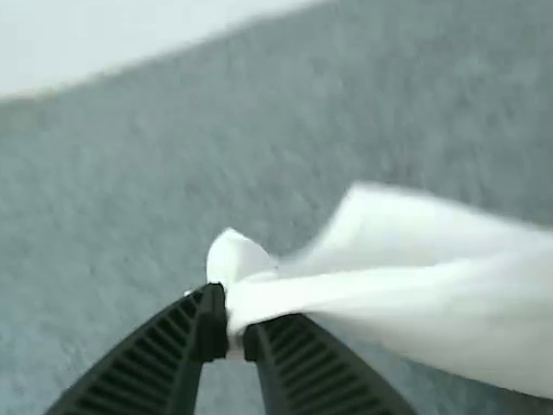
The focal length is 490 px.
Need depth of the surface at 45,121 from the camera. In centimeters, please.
54.7
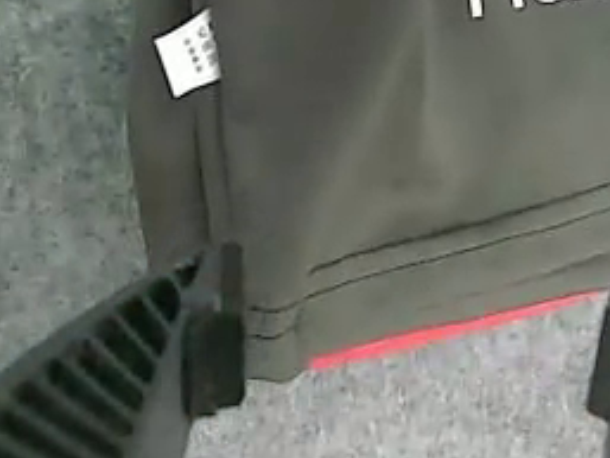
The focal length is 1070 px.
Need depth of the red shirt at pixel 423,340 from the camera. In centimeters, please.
30.4
